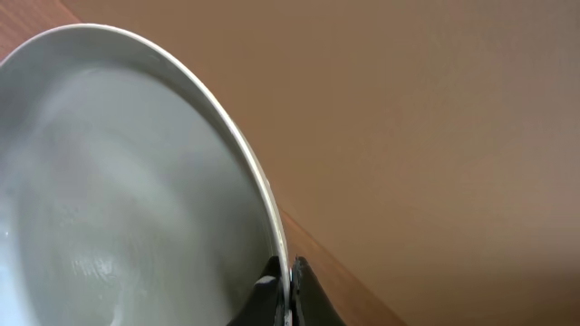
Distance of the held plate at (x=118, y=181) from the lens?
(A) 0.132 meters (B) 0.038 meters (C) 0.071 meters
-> A
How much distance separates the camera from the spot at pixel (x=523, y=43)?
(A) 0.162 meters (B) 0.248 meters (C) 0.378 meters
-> C
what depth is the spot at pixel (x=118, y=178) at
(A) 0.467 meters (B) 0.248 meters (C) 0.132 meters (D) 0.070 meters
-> C
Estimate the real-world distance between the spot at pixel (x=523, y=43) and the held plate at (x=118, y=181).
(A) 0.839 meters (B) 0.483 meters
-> B
